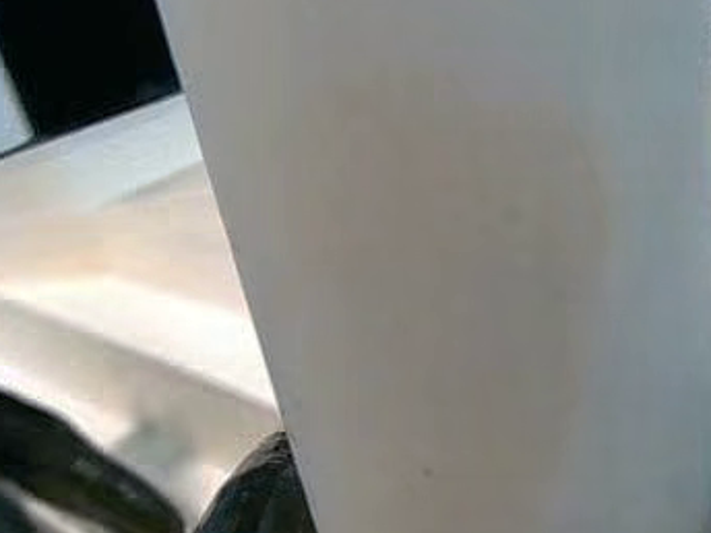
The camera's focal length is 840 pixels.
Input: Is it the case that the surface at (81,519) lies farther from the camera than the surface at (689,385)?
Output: Yes
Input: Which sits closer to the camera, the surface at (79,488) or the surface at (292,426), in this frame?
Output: surface at (292,426)
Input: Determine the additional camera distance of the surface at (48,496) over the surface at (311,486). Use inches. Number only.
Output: 5.8
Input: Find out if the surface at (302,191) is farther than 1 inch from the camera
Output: Yes
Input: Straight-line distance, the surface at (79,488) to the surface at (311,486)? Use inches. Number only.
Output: 6.3
